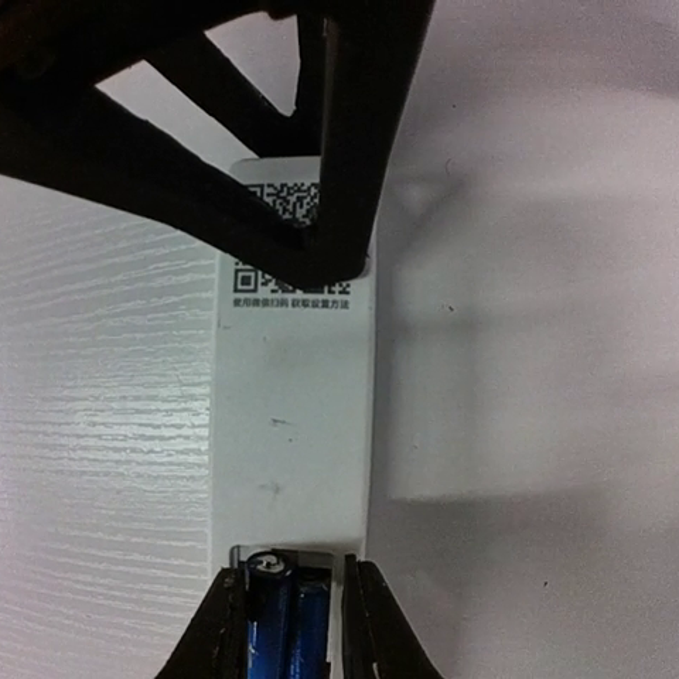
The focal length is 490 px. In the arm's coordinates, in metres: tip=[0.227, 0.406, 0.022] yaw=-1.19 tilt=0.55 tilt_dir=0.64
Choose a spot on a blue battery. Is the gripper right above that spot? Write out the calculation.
Blue battery: pixel (314, 583)
Going straight down, the gripper lands at: (297, 586)
Gap right in the image ≈ 0.004 m
Gap up in the image ≈ -0.001 m
Image right, in the arm's axes = (cos(yaw), sin(yaw)) = (cos(-1.19), sin(-1.19)) = (0.372, -0.928)
Image up, in the arm's axes = (-sin(yaw), cos(yaw)) = (0.928, 0.372)
Move = gap right * image right + gap up * image up = 0.004 * (0.372, -0.928) + (-0.001) * (0.928, 0.372) = (0.001, -0.004) m
Goal = tip + move = (0.227, 0.406) + (0.001, -0.004) = (0.228, 0.402) m
Length of the move = sqrt(0.001^2 + (-0.004)^2) = 0.004 m
Lined up (within 0.02 m)? 0.004 < 0.02, so yes
